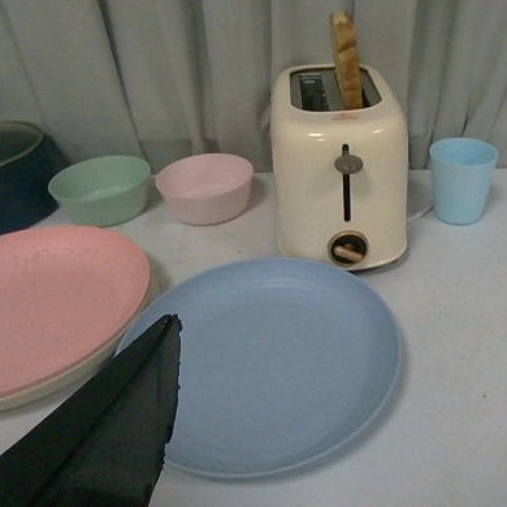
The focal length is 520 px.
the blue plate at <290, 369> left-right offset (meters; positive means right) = -0.040
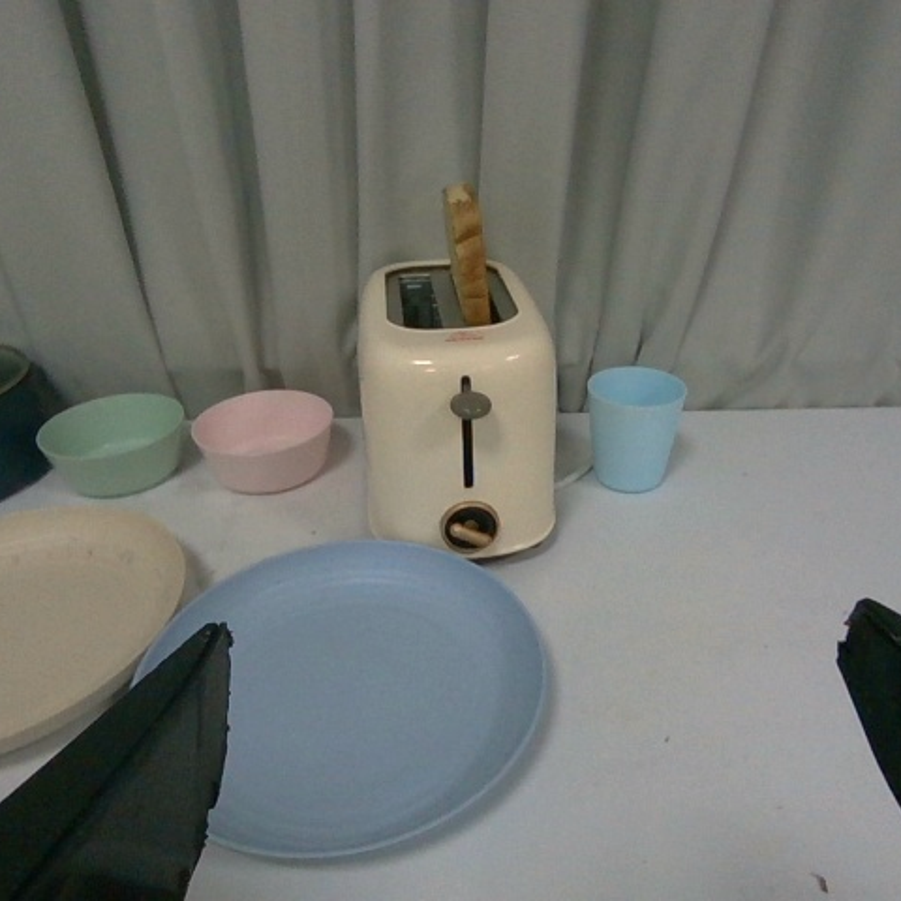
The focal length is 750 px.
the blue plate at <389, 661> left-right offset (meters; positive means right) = -0.042
